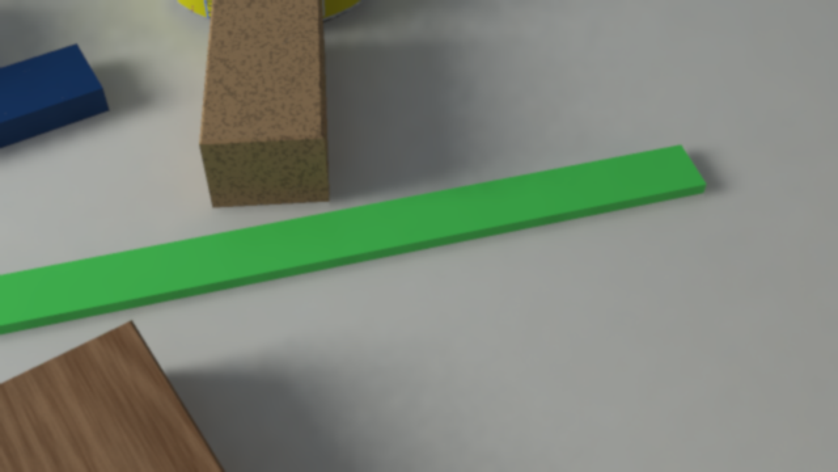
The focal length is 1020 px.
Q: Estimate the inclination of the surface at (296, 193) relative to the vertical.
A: 0 degrees
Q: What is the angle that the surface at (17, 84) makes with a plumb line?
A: 90 degrees
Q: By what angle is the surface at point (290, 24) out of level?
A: 0 degrees
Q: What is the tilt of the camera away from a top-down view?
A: 42 degrees
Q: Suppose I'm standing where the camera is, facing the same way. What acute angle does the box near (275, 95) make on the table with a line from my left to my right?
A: 85 degrees
